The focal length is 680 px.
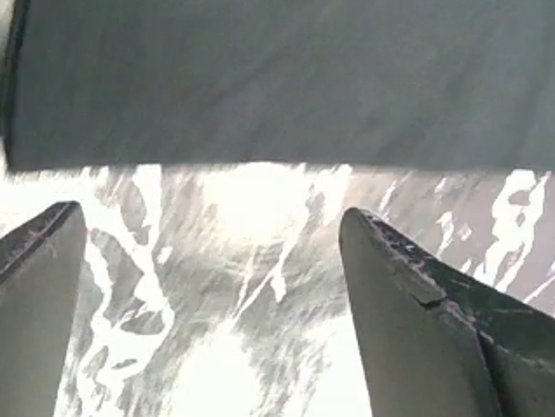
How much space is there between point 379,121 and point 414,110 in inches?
0.54

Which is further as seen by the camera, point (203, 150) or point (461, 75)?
point (461, 75)

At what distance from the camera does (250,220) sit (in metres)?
0.218

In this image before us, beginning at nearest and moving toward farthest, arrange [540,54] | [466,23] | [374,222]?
[374,222] < [466,23] < [540,54]

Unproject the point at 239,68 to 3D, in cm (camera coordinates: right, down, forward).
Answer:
(-1.1, -3.9, 18.8)

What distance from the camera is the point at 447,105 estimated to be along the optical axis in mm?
232

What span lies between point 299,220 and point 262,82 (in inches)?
2.10

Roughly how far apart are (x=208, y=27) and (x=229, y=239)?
0.071m

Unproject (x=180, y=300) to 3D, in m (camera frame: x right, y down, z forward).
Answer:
(-0.031, 0.029, 0.220)

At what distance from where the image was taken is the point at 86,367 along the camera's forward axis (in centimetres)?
21.4

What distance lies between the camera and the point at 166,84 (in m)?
0.180

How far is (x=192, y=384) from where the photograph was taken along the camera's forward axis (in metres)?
0.240

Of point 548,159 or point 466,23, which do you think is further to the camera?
point 548,159

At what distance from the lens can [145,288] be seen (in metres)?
0.211

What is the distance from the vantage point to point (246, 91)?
0.632ft

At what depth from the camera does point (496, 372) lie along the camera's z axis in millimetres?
76

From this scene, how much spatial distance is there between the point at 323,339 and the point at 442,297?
0.167 metres

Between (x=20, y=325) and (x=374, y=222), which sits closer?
(x=20, y=325)

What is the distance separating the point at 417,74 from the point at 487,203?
7.3 cm

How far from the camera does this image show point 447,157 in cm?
24.5

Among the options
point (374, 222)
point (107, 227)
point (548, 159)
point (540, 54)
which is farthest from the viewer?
point (548, 159)

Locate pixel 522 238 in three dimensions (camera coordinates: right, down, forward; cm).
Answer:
(10.0, 1.1, 28.9)
